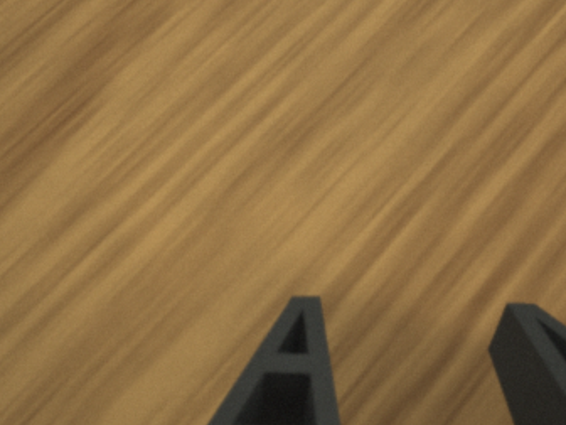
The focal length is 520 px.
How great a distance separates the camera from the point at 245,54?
18.0 centimetres

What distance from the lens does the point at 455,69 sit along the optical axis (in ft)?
0.588

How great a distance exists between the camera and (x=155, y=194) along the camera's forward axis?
17.0 cm

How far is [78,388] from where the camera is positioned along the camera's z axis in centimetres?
15.7

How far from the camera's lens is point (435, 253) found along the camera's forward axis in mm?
166

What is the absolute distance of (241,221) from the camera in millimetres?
168

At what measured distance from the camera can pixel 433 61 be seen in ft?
0.591

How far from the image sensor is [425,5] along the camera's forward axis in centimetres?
18.5

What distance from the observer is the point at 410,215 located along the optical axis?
0.169m
